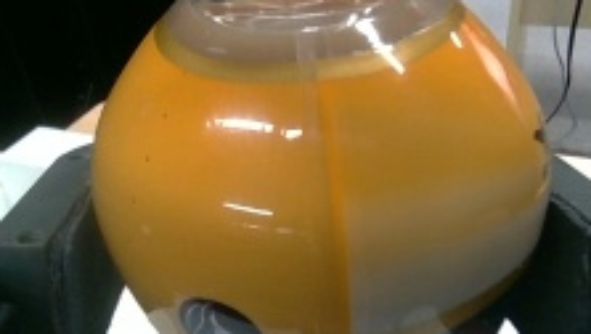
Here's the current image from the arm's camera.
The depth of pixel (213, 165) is 6.2 centimetres.
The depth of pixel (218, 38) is 6.7 centimetres.
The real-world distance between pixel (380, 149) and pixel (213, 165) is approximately 1.8 centimetres.
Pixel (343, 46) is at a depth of 6.4 centimetres.
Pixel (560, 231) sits 8.2 centimetres from the camera.
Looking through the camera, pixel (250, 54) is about 6.5 centimetres away.
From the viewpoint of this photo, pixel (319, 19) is 6.5 centimetres away.
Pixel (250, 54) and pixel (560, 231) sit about 5.0 centimetres from each other.
